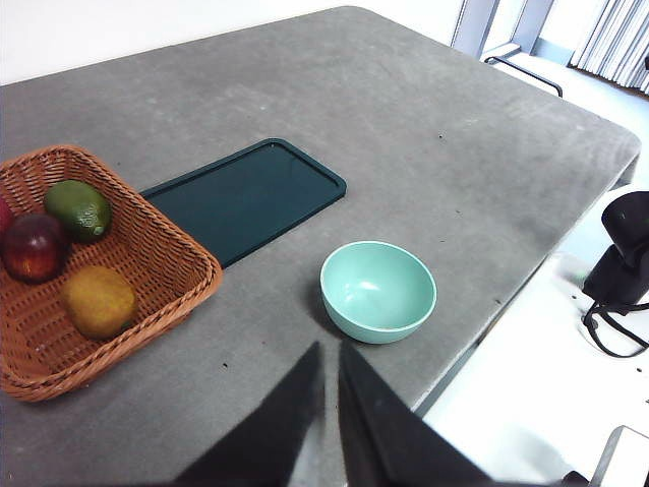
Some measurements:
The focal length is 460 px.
Operator: Estimate depth: the golden oval fruit located at [99, 300]. A rough figure will do. Use a full sentence.
Robot: The range from the camera to the golden oval fruit located at [99, 300] is 414 mm.
Operator: Between pixel [307, 237] and the wicker basket located at [163, 248], what's closest to the camera? Use a full sentence.
Robot: Between the wicker basket located at [163, 248] and pixel [307, 237], the nearer to the camera turns out to be the wicker basket located at [163, 248].
Operator: What's the depth of the dark red-purple fruit located at [35, 248] in this frame? A rough figure will do. Use a full sentence.
Robot: The distance from the camera to the dark red-purple fruit located at [35, 248] is 442 mm.
Operator: Pixel [550, 371] is how far from the camera? A rough figure will do. Use a full sentence.
Robot: The camera is separated from pixel [550, 371] by 479 mm.
Operator: Order pixel [205, 28] and pixel [348, 453] by distance to the camera: which is closest? Use a full sentence.
Robot: Comparing pixel [205, 28] with pixel [348, 453], the nearer to the camera is pixel [348, 453].
Operator: How far does pixel [453, 155] lie from the point of view of this shot? A rough figure will do. Use a full sentence.
Robot: From where the picture was taken, pixel [453, 155] is about 758 mm away.
Operator: Give the depth of pixel [102, 419] relative to the camera. A rough figure will do. Use a full sentence.
Robot: The distance between the camera and pixel [102, 419] comes out to 395 mm.
Operator: Pixel [96, 328] — depth? A rough figure will do. Use a full sentence.
Robot: In camera coordinates, pixel [96, 328] has a depth of 412 mm.
